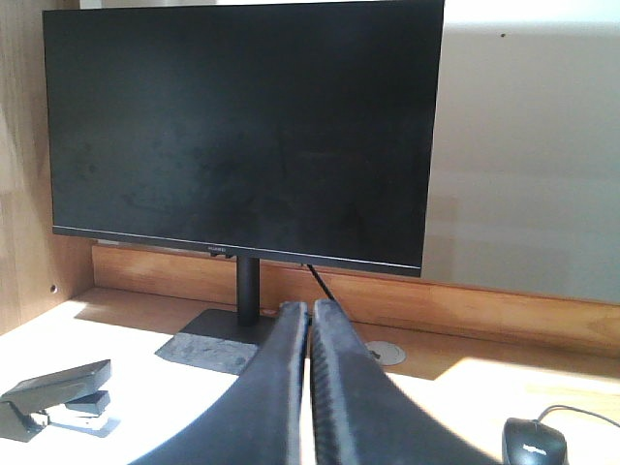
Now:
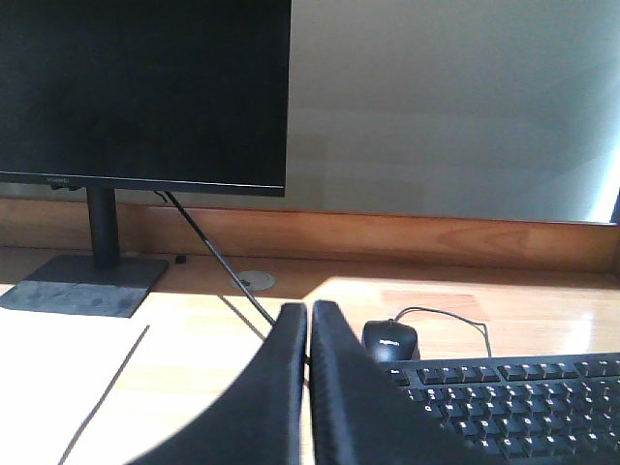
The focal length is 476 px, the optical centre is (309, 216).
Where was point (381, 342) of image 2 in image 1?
[525, 448]
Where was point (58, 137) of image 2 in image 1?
[220, 210]
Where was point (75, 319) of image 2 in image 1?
[222, 377]
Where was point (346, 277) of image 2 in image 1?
[481, 360]
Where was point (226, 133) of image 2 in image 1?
[366, 213]
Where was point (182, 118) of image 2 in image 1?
[327, 198]
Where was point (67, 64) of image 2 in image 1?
[232, 150]
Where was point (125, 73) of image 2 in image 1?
[280, 158]
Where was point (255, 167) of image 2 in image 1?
[393, 246]
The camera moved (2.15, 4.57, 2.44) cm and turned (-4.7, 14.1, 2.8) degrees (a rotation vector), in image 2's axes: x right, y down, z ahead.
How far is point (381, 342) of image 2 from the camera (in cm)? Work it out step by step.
Same point in image 1: (525, 448)
Lens distortion: small
Corrected for the turn = (525, 448) rotated by (4.7, -14.1, -2.8) degrees = (400, 379)
Shift in y = 379 − 342 = 37 px
Pixels from centre = 379 − 216 = 163 px
Depth = (focal length × move down − pixels from centre × move ahead) ÷ shift = (476 × 4.57 − 163 × 2.44) ÷ 37 = (2175.32 − 397.72) ÷ 37 = 1777.6 ÷ 37 = 48.0 cm
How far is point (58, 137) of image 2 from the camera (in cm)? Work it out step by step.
Same point in image 1: (220, 210)
Lens distortion: small
Corrected for the turn = (220, 210) rotated by (4.7, -14.1, -2.8) degrees = (88, 176)
Shift in y = 176 − 137 = 39 px
Pixels from centre = 176 − 216 = -40 px
Depth = (focal length × move down − pixels from centre × move ahead) ÷ shift = (476 × 4.57 − (-40) × 2.44) ÷ 39 = (2175.32 − (-97.6)) ÷ 39 = 2272.92 ÷ 39 = 58.3 cm
